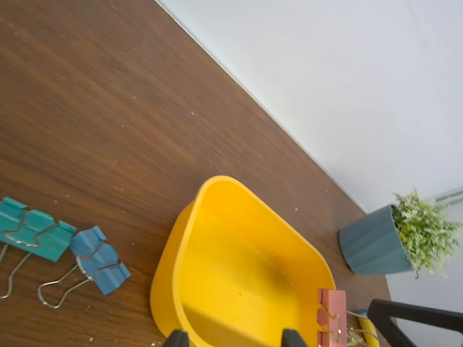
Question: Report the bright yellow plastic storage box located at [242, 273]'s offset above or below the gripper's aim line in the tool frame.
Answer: You'd move 0.147 m down.

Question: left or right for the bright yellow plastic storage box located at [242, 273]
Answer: The answer is right.

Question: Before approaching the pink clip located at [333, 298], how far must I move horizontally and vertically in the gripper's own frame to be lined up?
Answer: It's 0.093 m to the right and 0.096 m down.

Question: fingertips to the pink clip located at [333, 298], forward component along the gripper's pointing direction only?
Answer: 0.102 m forward.

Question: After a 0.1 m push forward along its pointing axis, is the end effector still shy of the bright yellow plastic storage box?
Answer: yes

